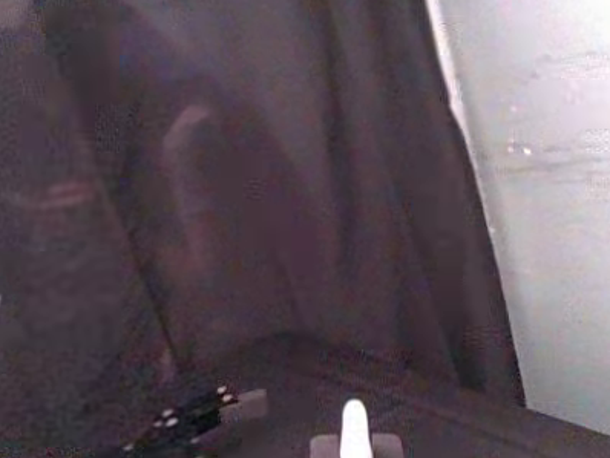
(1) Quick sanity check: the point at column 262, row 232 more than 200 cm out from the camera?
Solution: No
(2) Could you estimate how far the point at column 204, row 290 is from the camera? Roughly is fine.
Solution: About 86 cm
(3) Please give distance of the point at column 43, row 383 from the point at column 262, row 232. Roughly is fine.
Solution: About 35 cm
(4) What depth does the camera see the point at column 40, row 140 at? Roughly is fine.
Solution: About 74 cm
